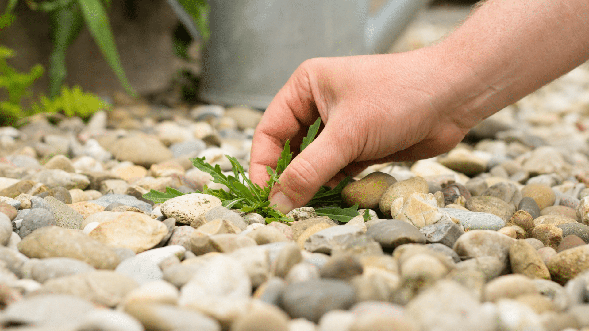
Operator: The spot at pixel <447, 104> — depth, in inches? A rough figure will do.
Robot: Somewhere near 15 in.
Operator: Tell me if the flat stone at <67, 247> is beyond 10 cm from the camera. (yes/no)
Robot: yes
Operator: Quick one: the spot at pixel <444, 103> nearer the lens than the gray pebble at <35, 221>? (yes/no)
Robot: no
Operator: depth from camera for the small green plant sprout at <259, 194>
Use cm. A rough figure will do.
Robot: Looks like 38 cm.
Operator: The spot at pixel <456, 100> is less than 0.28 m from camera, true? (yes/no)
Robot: no
